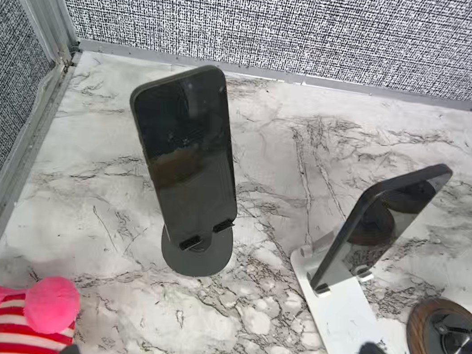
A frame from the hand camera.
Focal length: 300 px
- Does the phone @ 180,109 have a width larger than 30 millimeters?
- Yes
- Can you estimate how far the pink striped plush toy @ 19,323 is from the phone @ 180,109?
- 202 millimeters
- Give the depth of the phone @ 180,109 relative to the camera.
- 214 millimeters
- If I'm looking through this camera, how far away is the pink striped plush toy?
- 236 millimeters
